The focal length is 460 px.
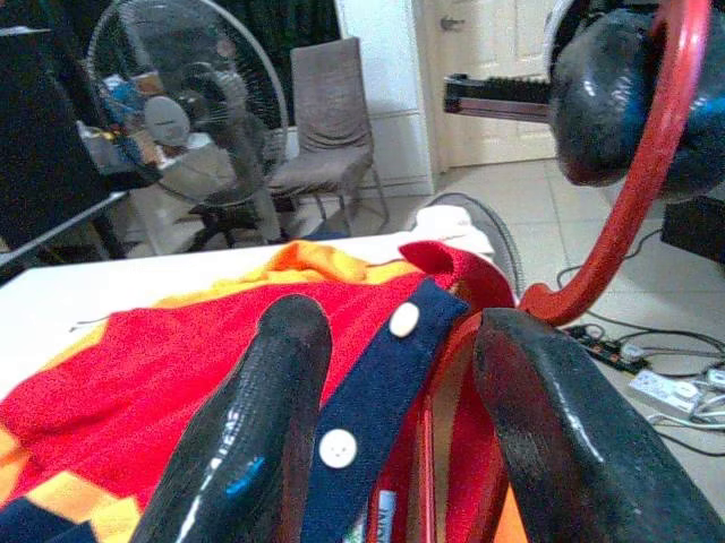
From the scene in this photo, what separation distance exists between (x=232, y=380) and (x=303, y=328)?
0.019 metres

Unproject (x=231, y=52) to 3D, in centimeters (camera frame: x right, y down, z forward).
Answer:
(-26.6, -43.7, 90.9)

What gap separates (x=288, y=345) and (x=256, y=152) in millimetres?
1013

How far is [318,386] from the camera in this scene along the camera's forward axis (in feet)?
0.289

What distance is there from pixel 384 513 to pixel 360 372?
6.0 cm

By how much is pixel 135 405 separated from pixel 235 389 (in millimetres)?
244

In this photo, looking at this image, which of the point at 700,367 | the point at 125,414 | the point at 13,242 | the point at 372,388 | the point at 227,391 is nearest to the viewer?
the point at 227,391

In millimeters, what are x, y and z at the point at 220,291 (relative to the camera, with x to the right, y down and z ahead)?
(-131, 18, 416)

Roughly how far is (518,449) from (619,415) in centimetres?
2.0

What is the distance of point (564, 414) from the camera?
0.206 feet

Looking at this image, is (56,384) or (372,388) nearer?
(372,388)

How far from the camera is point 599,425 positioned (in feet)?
0.199

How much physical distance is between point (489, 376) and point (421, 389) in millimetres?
91

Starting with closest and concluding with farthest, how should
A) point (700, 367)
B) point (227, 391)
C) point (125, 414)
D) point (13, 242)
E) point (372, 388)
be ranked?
point (227, 391), point (372, 388), point (125, 414), point (13, 242), point (700, 367)

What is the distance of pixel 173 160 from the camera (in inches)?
39.89

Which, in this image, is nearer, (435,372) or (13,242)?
(435,372)

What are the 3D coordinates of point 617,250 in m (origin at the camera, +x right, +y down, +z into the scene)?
(0.043, -0.004, 0.078)

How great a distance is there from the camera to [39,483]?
0.253 metres

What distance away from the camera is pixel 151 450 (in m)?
0.243

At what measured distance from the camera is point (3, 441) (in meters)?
0.293

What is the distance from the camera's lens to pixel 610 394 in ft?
0.214

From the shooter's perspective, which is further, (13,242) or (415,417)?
(13,242)

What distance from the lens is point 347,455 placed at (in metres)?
0.164
